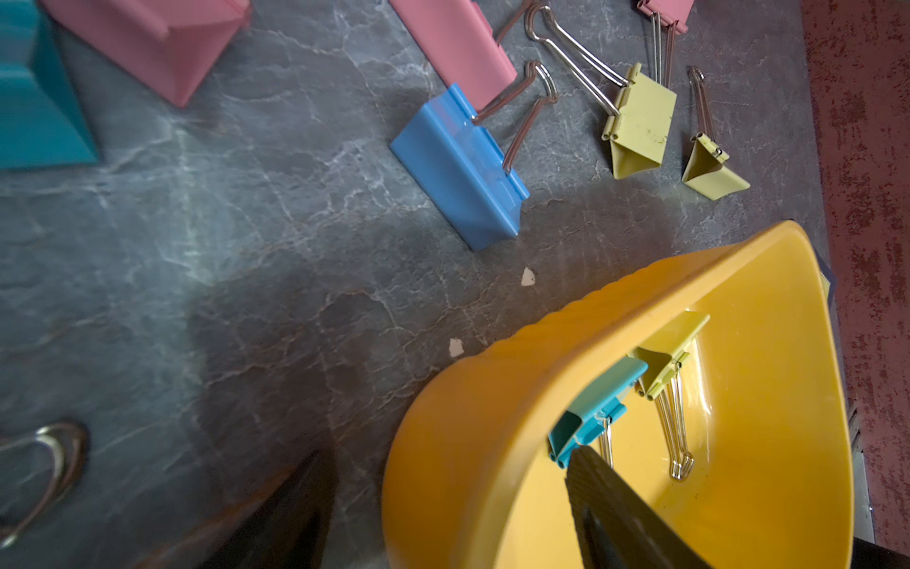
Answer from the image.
Operator: A laser rangefinder at the camera fires one pulse that strikes both the blue clip at (447, 151) and the pink clip at (166, 40). Does the reflection off the blue clip at (447, 151) come back earlier?
a. yes
b. no
Robot: b. no
Operator: Considering only the blue clip at (447, 151) and the yellow binder clip at (709, 176), is the yellow binder clip at (709, 176) in the background or the foreground?
a. the foreground
b. the background
Robot: b. the background
Operator: If the arm on the image's left takes whichever of the two is further left, which does it take, the blue clip at (447, 151) or the yellow binder clip at (709, 176)?
a. the yellow binder clip
b. the blue clip
Robot: b. the blue clip
Operator: In the camera image, which one lacks the other on its right side: the pink clip at (166, 40) or the yellow binder clip at (709, 176)?
a. the pink clip
b. the yellow binder clip
Robot: b. the yellow binder clip
Operator: Which direction should the yellow binder clip at (709, 176) be pushed, away from the camera or toward the camera, so it ends up the same distance from the lens as the pink clip at (166, 40)?
a. away from the camera
b. toward the camera
Robot: b. toward the camera
Operator: Turn this picture upside down. Is the pink clip at (166, 40) then on the right or left of the blue clip at (447, 151)?
a. left
b. right
Robot: b. right
